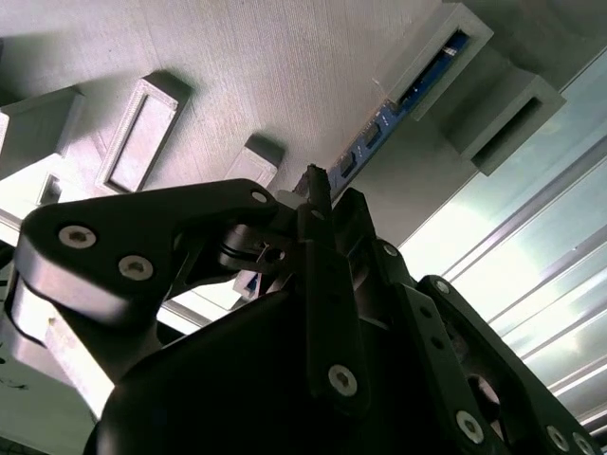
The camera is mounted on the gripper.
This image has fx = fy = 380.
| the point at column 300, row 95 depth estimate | 15.3 cm |
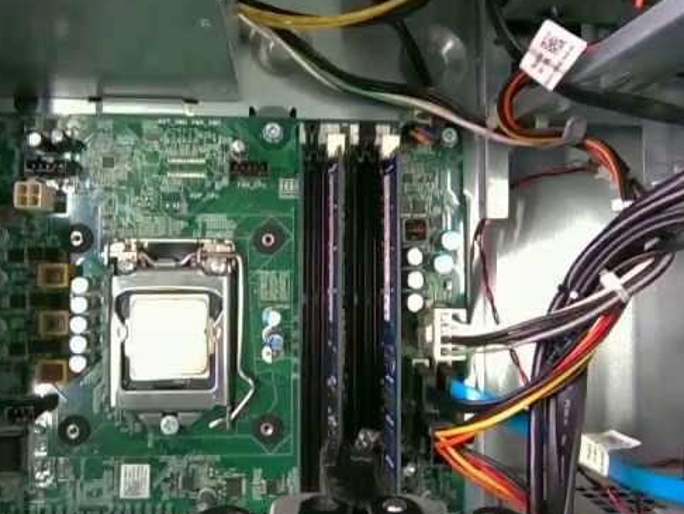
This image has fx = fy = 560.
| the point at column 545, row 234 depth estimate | 25.5 cm |
